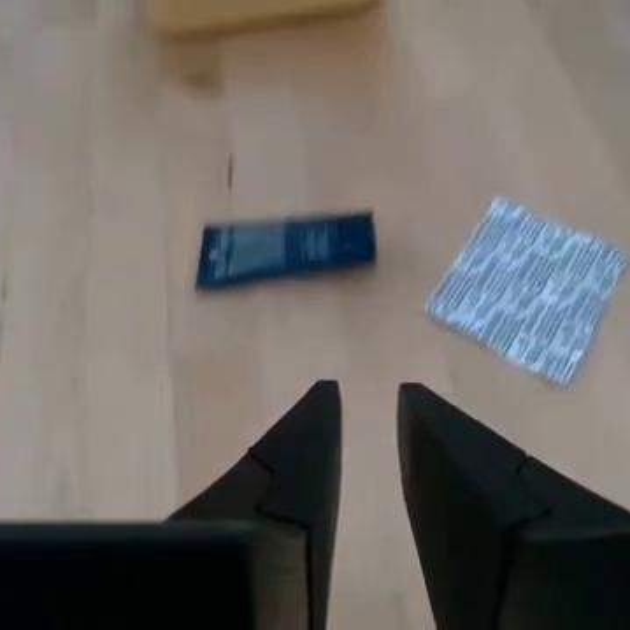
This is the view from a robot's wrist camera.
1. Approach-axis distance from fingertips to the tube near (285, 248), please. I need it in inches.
Something like 8 in.
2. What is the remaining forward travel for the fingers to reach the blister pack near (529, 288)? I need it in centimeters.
20 cm from the fingertips.
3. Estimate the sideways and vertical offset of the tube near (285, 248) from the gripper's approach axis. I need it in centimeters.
The gripper should go 3 cm to the left and 2 cm down.
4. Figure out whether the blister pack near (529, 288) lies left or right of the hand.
Going by the photo, right.
